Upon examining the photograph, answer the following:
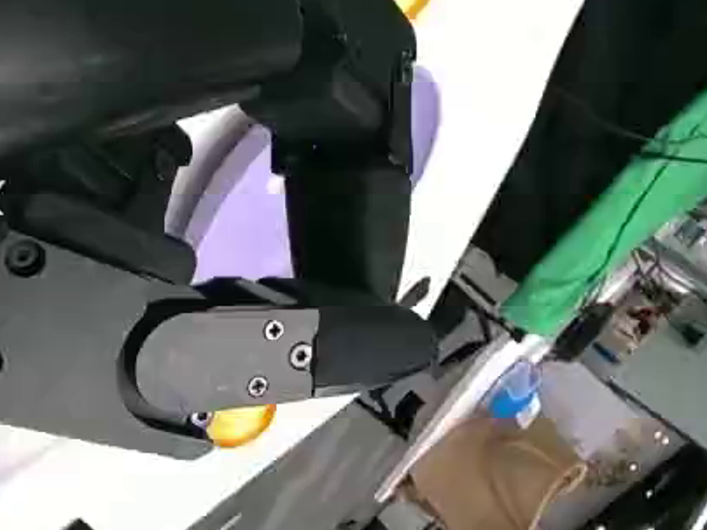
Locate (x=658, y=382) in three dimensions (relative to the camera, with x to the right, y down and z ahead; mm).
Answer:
(553, 213, 1283)

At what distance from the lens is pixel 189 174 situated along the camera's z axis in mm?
323

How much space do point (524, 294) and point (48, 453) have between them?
2.306 feet

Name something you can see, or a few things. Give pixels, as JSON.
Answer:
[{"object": "plate", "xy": [226, 205]}]

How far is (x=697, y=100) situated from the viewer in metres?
0.72

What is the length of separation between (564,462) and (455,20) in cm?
117.5

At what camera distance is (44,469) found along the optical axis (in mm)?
414

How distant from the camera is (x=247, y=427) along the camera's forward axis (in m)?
0.49

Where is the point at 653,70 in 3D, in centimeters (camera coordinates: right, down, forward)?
(31.7, -20.7, 74.1)

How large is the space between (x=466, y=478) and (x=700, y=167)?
0.74 m

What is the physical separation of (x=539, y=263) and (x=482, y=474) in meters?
0.62

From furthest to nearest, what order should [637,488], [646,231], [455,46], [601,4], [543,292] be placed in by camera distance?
[637,488] > [646,231] > [543,292] > [601,4] > [455,46]

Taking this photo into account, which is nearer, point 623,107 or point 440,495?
point 623,107

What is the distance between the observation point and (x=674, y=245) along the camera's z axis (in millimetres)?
1500

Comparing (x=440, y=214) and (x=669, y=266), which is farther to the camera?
(x=669, y=266)

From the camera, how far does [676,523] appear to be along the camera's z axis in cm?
523.9

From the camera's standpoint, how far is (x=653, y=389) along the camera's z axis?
4.157 feet

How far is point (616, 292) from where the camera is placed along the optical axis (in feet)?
5.57
